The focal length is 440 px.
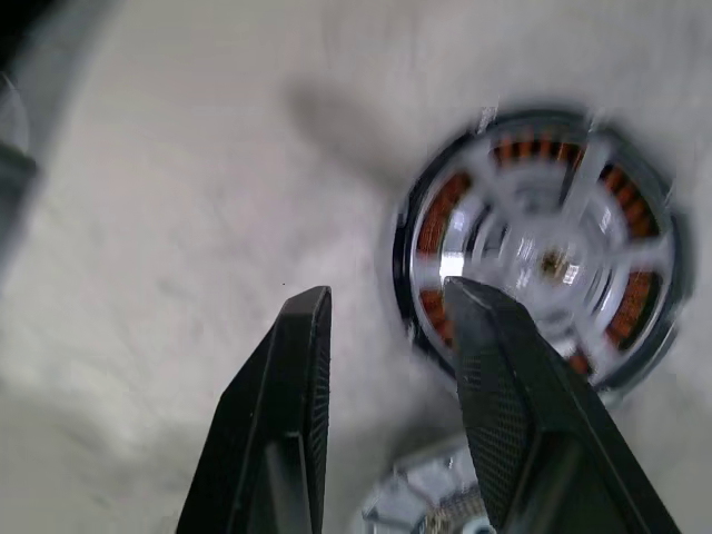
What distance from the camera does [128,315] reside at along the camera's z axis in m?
0.165

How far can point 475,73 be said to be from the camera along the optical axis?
0.148m

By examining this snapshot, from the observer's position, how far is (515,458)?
64 mm

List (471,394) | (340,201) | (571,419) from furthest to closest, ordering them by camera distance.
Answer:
(340,201), (471,394), (571,419)

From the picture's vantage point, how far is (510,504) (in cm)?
6.6

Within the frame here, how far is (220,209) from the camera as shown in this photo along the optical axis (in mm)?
162

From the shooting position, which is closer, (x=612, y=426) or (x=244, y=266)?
(x=612, y=426)

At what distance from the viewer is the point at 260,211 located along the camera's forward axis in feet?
0.525

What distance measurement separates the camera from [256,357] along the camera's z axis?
0.071 meters

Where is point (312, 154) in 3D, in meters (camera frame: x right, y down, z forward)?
(-0.014, -0.041, 0.158)

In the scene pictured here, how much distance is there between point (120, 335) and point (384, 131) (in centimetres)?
12.3

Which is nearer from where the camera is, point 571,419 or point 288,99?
point 571,419

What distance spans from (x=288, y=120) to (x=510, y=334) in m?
0.119

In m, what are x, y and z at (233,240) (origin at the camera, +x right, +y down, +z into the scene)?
(-0.043, -0.009, 0.161)

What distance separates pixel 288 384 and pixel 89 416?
14.0 cm

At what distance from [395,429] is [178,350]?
85mm

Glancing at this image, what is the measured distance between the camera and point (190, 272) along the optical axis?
0.164m

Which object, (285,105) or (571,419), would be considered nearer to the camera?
(571,419)

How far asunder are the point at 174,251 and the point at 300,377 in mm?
116

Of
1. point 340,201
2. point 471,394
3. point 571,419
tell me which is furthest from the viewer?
point 340,201

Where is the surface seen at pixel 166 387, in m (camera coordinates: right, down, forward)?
(-0.070, 0.046, 0.166)

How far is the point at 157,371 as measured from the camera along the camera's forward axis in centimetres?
16.6
